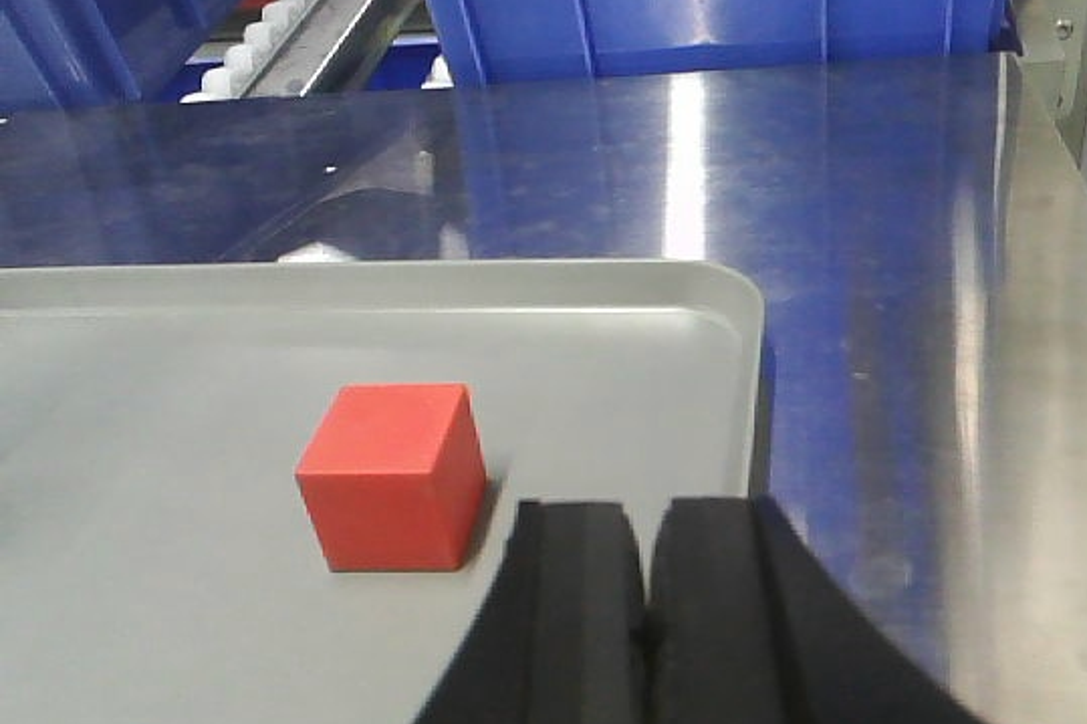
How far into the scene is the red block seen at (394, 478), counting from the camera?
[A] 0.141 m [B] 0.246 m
[B]
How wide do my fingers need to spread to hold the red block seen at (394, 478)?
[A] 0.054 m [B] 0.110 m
[A]
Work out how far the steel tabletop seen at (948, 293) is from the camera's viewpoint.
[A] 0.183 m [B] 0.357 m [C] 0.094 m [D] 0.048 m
[B]
